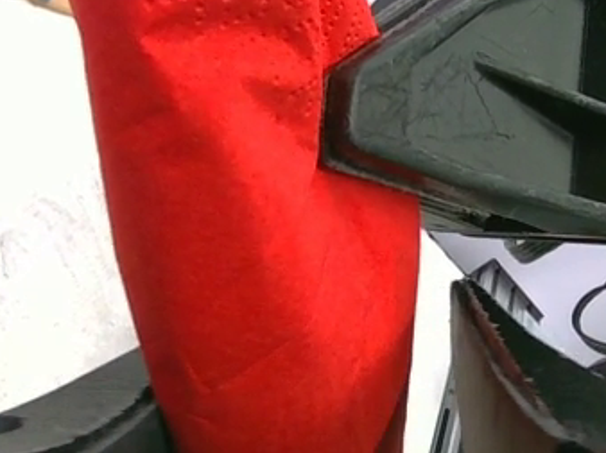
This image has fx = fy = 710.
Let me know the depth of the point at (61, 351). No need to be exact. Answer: approximately 37 cm
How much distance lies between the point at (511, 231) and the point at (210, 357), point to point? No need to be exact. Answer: approximately 10 cm
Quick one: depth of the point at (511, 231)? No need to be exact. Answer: approximately 16 cm
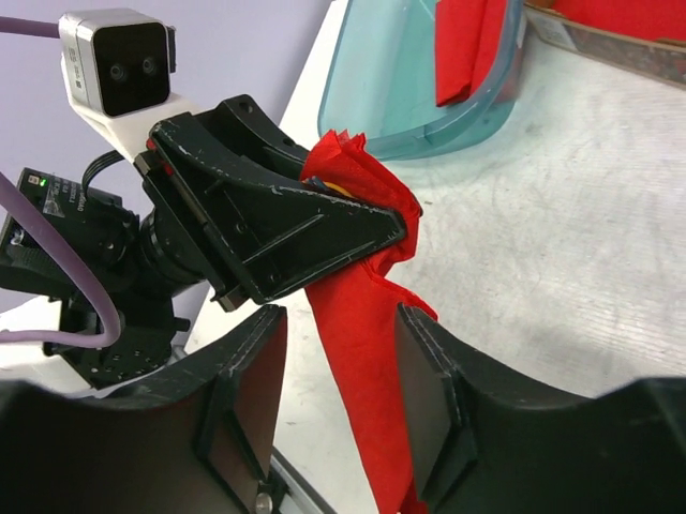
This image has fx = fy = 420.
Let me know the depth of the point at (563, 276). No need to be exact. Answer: approximately 36 cm
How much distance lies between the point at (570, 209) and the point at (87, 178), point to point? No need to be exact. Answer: approximately 37 cm
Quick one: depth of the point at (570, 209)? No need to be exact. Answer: approximately 37 cm
